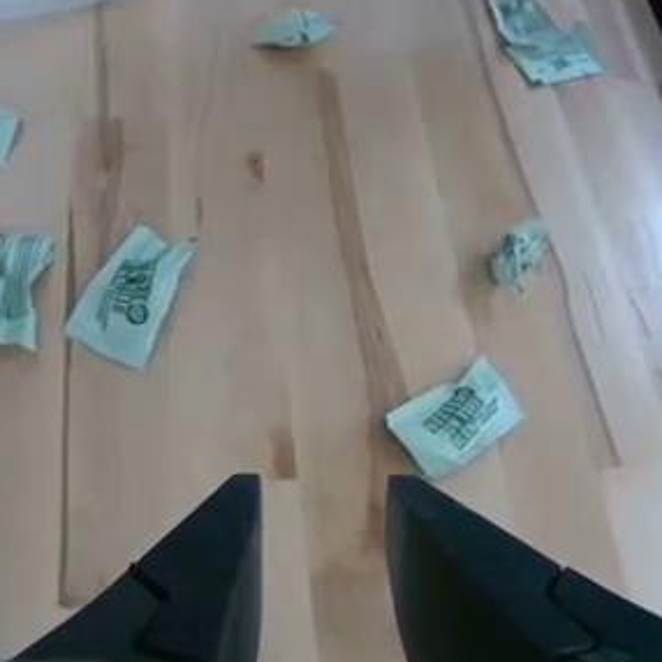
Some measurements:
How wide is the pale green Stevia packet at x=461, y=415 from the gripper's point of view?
~3.2 cm
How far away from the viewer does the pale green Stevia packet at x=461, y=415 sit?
~31.3 cm
